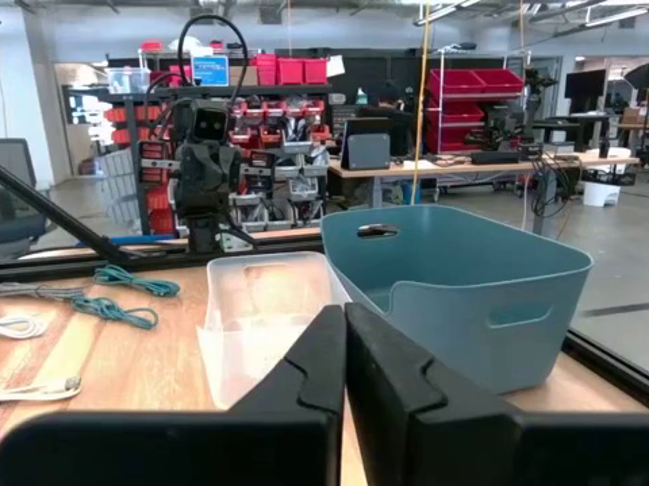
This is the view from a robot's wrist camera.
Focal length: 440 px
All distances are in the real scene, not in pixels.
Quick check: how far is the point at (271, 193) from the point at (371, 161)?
Around 56.0 cm.
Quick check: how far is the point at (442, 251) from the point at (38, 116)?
Around 500.4 cm.
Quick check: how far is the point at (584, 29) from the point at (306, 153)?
Around 431.2 cm.
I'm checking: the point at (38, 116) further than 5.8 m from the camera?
No
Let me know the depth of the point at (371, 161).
Around 232.4 cm.
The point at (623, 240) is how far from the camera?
About 360.7 cm.
